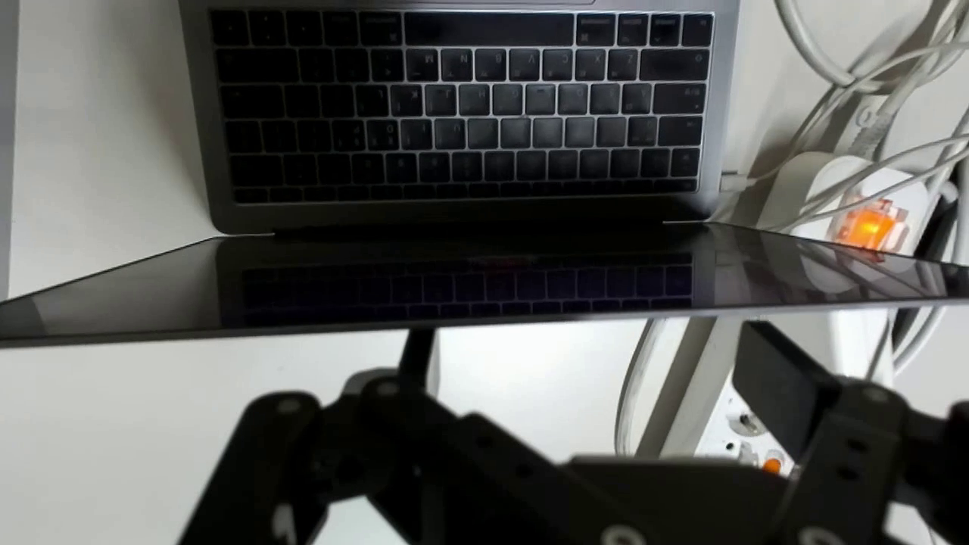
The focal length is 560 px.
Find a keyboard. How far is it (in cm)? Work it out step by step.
Pixel: (391, 104)
Endpoints: (221, 106), (704, 110)
Size in pixels = √((704 - 221)² + (110 - 106)²) = 483 px
True size ≈ 27.5 cm
Distance = focal length · true size / size in pixels = 560 · 27.5 / 483 = 31.9 cm
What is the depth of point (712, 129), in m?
0.334
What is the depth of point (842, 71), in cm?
33.7
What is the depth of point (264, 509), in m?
0.082
